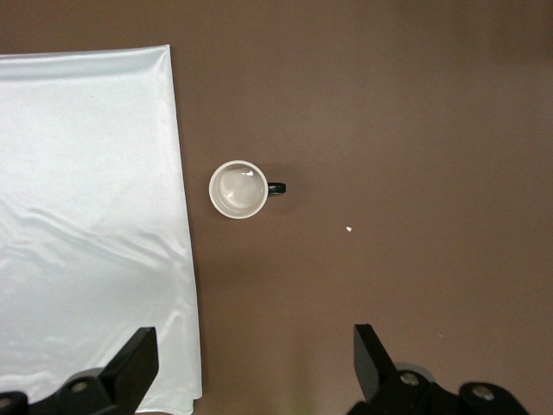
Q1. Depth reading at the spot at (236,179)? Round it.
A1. around 24 inches

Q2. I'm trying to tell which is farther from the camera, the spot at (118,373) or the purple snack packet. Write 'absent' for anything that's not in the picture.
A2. absent

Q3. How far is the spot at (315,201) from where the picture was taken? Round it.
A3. around 25 inches

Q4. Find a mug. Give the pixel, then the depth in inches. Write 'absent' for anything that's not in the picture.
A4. (239,189), 24 inches

